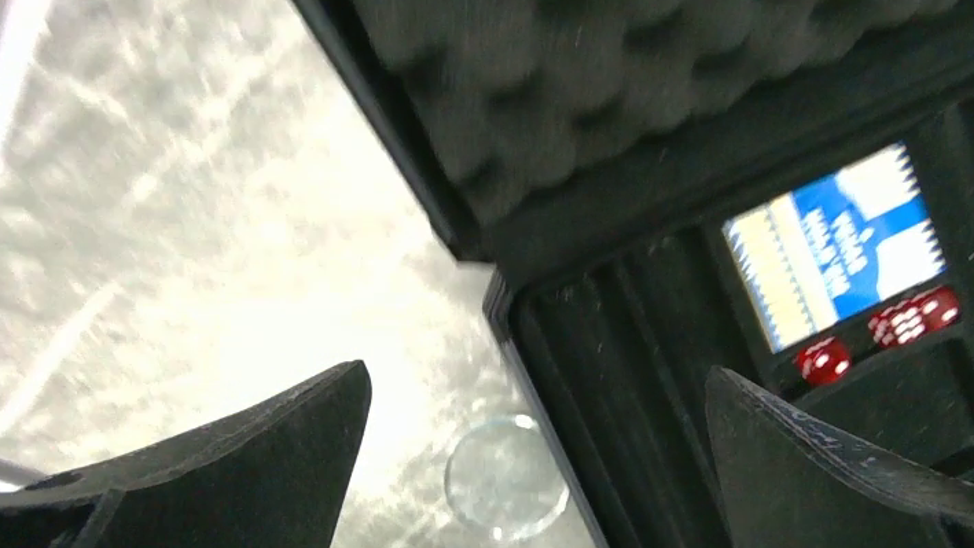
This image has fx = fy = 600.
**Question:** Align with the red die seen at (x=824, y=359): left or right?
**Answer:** right

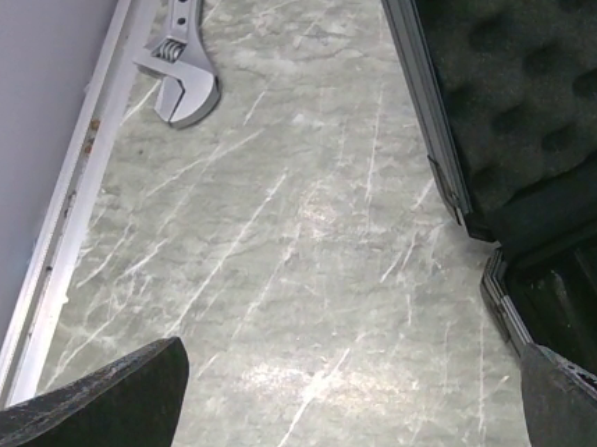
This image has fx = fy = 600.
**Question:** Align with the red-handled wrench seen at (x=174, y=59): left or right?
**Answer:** left

